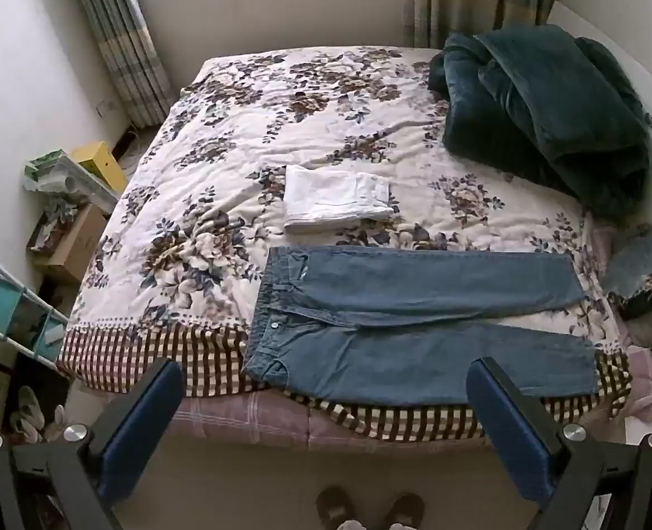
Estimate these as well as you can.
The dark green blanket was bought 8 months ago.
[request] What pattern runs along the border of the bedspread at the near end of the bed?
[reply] Brown and cream checks
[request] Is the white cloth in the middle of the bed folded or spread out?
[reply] Folded
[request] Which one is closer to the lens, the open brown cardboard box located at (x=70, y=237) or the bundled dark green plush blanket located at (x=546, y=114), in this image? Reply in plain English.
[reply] In this photo, of the open brown cardboard box located at (x=70, y=237) and the bundled dark green plush blanket located at (x=546, y=114), the one closer to the camera is the bundled dark green plush blanket.
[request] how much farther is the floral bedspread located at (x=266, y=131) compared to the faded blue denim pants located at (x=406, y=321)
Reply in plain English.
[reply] With the faded blue denim pants located at (x=406, y=321) set to zero depth, the floral bedspread located at (x=266, y=131) sits at 463mm.
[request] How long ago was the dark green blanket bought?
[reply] 8 months ago
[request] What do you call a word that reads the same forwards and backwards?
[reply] It is called a palindrome.
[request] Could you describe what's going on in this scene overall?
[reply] A pair of blue jeans is laid out on a bed beside a white cloth, with a dark green blanket bundled in the far right corner. Two dark gripper arms reach in from the bottom, and someone's feet in dark shoes or slippers are visible on the floor. Boxes and other items are piled along the left side of the bed.
